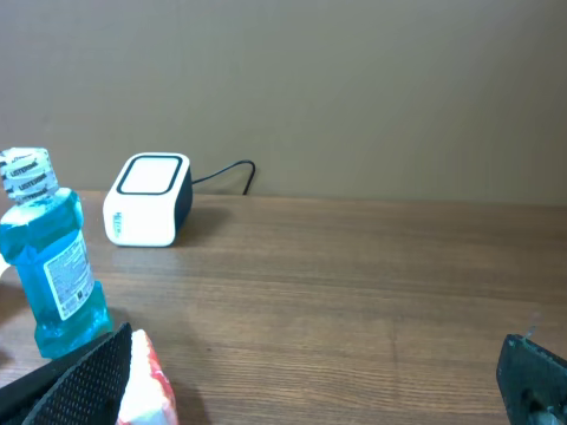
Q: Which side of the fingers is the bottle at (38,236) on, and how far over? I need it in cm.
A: 20.0 left
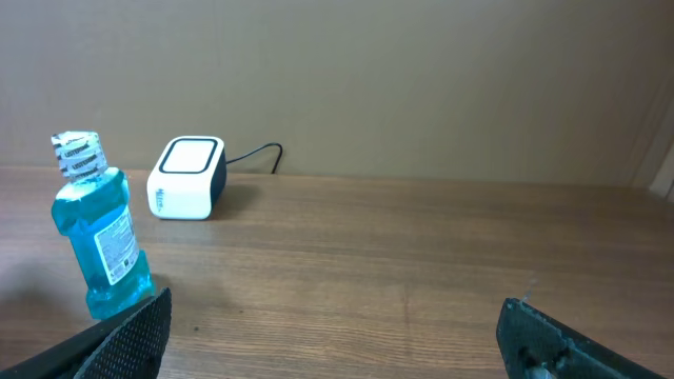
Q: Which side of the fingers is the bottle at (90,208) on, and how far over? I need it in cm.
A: 19.8 left
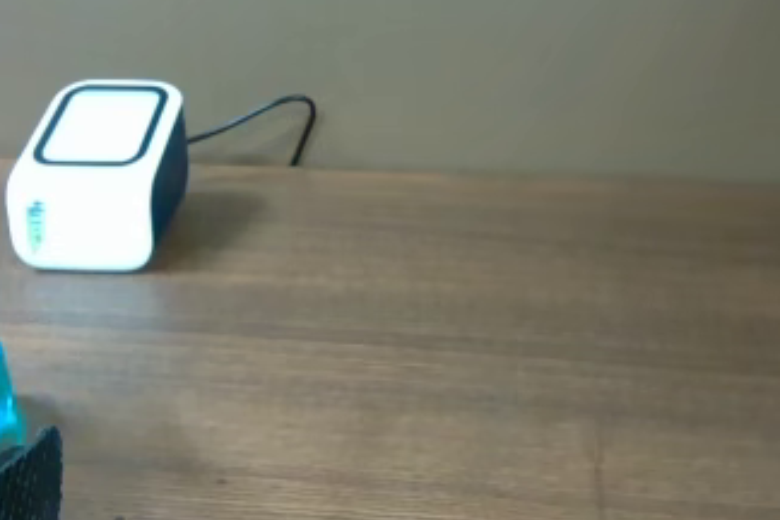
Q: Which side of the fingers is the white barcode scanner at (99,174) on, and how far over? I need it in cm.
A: 20.5 left
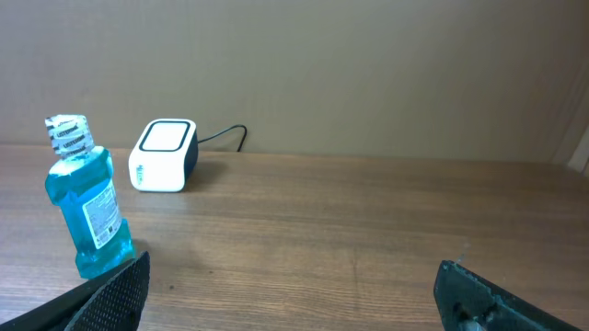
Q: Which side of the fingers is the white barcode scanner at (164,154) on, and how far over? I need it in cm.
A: 20.5 left
